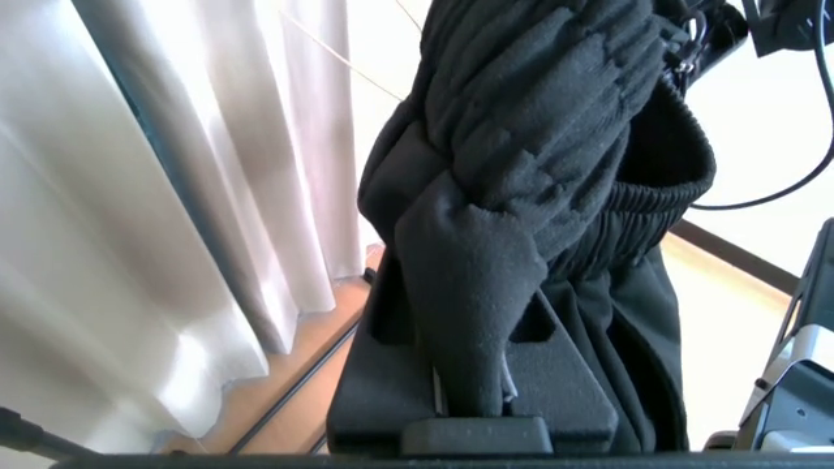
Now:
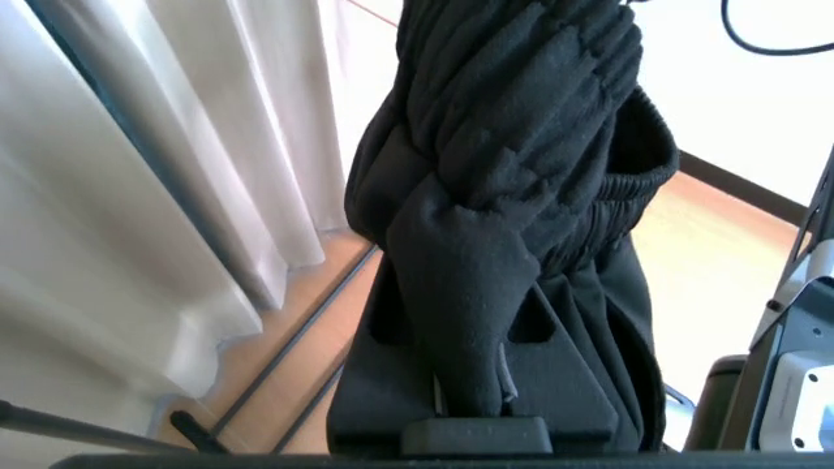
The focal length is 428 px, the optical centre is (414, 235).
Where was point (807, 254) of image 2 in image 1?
[791, 337]
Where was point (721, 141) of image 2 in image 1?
[726, 215]
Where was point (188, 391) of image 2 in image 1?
[187, 429]
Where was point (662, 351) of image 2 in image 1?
hidden
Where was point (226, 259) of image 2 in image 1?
[242, 301]
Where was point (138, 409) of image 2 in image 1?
[137, 443]
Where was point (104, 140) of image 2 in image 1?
[151, 187]
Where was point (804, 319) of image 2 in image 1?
[789, 400]
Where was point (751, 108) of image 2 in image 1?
[754, 186]
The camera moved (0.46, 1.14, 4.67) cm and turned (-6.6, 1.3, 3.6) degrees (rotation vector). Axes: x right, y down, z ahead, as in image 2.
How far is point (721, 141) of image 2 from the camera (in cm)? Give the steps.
Match in image 1: (726, 215)
Lens distortion: small
With the camera's turn undone = (726, 215) rotated by (6.6, -1.3, -3.6) degrees = (712, 147)
Shift in x = 712 − 721 = -9 px, too small to triangulate
Depth ≈ 147.3 cm
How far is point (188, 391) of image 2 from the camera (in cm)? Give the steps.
Match in image 1: (187, 429)
Lens distortion: small
With the camera's turn undone = (187, 429) rotated by (6.6, -1.3, -3.6) degrees = (196, 388)
Shift in x = 196 − 188 = 8 px, too small to triangulate
Depth ≈ 110.1 cm
